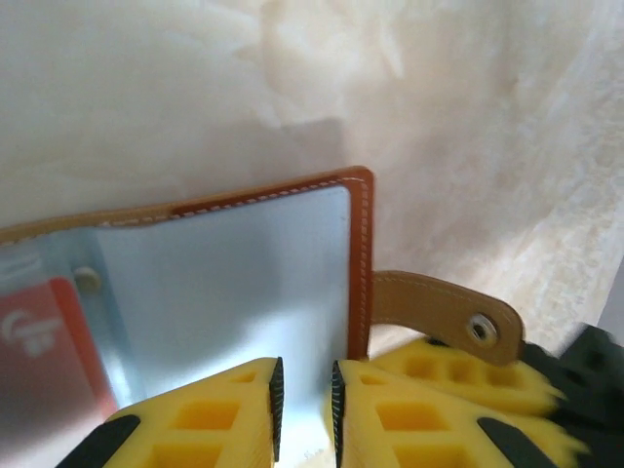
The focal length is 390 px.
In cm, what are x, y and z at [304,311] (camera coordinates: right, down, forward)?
(0.0, 2.2, 11.3)

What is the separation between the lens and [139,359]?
0.294 feet

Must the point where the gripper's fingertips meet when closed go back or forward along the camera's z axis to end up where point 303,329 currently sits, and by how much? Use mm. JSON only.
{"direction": "forward", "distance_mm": 21}

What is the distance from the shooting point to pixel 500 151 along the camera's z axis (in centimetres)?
19.2

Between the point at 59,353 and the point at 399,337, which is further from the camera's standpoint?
the point at 399,337

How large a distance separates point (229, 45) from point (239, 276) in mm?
57

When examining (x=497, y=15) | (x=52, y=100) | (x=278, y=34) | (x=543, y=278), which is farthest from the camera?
(x=543, y=278)

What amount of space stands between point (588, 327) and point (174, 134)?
0.488 ft

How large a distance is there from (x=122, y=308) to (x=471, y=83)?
0.509 ft

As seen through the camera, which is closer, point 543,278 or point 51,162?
point 51,162

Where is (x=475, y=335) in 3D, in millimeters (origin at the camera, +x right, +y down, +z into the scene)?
(50, 29, 112)

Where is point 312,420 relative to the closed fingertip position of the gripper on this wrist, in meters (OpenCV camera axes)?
(0.002, 0.031, 0.042)

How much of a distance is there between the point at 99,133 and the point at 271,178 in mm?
46

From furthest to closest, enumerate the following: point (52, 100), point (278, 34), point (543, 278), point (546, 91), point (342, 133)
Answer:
1. point (543, 278)
2. point (546, 91)
3. point (342, 133)
4. point (278, 34)
5. point (52, 100)

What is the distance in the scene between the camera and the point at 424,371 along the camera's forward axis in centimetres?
12.2

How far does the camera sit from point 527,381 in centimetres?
11.0

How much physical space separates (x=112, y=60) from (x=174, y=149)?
0.073 feet

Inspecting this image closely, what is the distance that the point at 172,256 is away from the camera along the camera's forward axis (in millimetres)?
87

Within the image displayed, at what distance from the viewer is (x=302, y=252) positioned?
10.7cm

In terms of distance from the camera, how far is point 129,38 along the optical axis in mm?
80

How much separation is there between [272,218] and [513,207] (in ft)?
0.589

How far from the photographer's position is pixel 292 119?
0.111 meters

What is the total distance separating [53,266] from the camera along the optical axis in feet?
0.249

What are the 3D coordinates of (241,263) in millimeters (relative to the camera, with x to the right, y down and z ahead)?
(-16, 7, 97)

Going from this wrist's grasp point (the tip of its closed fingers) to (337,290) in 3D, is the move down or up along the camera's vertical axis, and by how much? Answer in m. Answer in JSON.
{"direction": "up", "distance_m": 0.018}

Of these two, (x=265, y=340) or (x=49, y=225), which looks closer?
(x=49, y=225)

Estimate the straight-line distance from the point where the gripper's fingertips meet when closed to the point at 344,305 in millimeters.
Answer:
33
